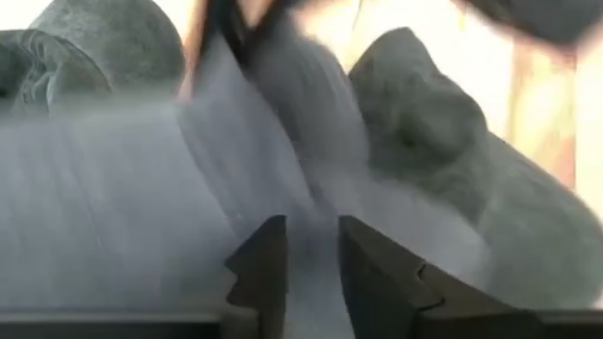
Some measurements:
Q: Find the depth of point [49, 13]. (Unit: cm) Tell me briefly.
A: Relative to the camera, point [49, 13] sits at a depth of 30.3 centimetres.
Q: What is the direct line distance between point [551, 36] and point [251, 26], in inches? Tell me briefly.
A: The segment joining point [551, 36] and point [251, 26] has a length of 4.1 inches.
